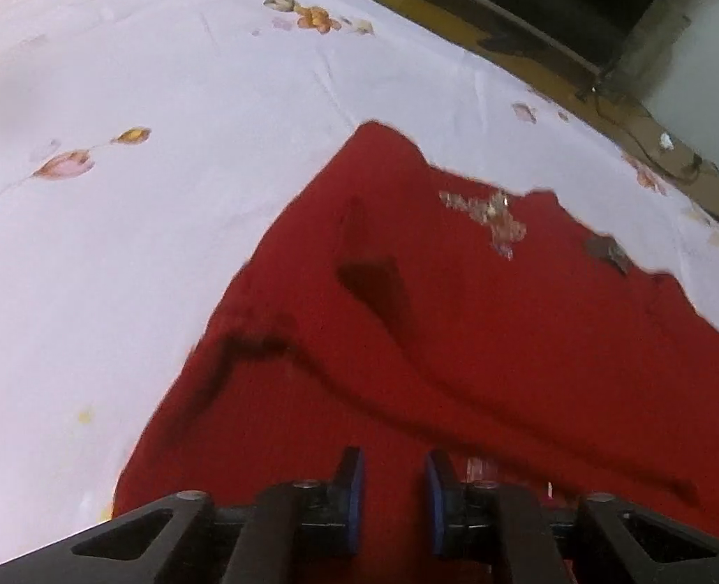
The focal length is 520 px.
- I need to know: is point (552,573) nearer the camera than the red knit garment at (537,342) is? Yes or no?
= Yes.
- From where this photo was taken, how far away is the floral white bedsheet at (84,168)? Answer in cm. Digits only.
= 22.2
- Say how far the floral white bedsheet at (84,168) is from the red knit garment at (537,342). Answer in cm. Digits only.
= 23.8
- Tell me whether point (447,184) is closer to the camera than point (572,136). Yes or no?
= Yes.
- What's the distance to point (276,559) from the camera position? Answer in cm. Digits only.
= 7.2
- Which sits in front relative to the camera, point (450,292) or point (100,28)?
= point (450,292)
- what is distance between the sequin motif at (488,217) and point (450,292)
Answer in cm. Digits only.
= 9.7
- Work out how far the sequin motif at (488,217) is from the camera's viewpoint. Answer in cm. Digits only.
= 31.9
